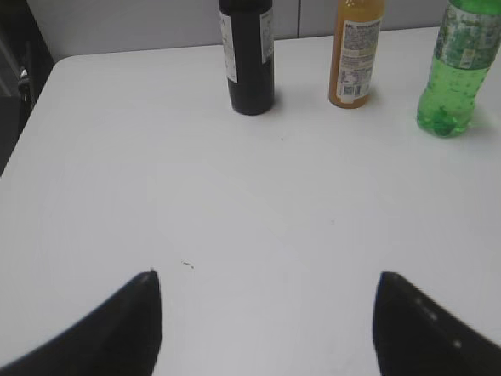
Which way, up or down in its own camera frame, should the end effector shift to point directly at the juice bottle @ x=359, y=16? Up.
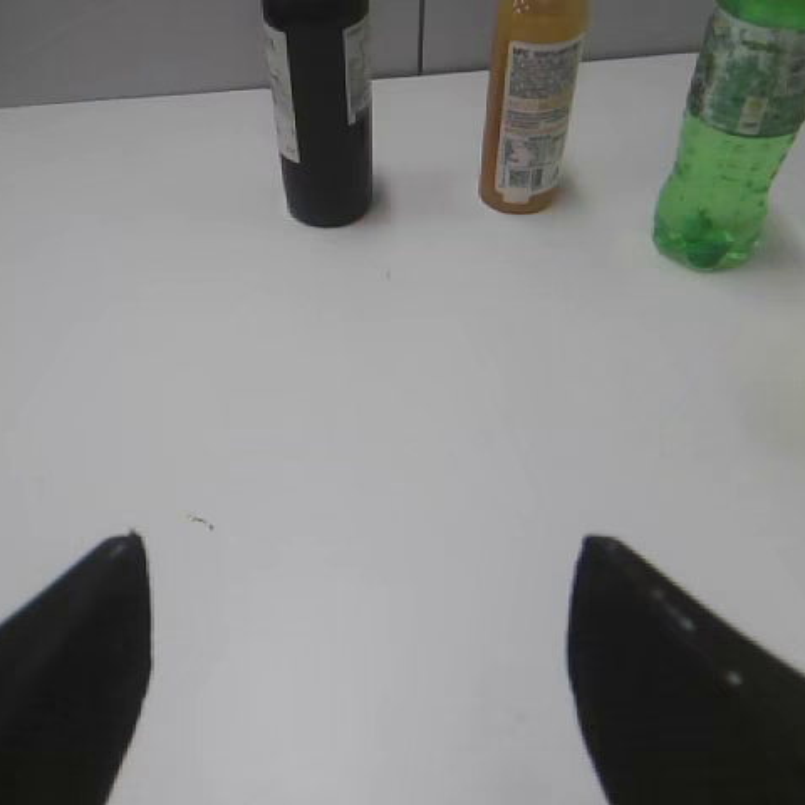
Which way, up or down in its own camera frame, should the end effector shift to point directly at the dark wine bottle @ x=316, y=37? Up.
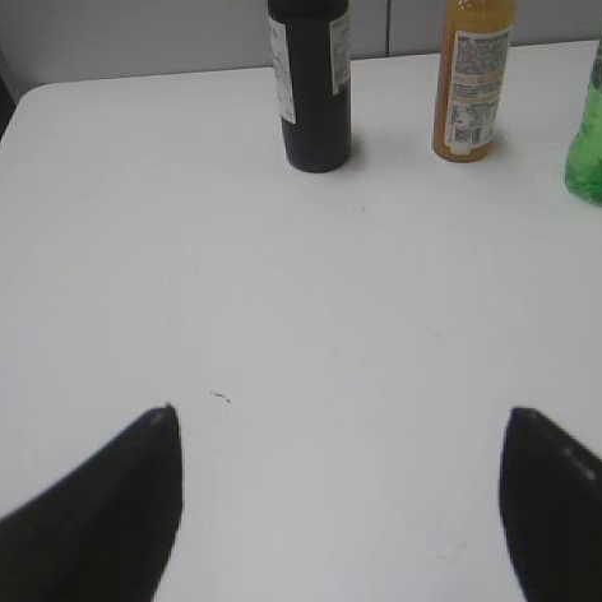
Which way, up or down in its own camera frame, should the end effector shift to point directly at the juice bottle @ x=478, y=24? Up.
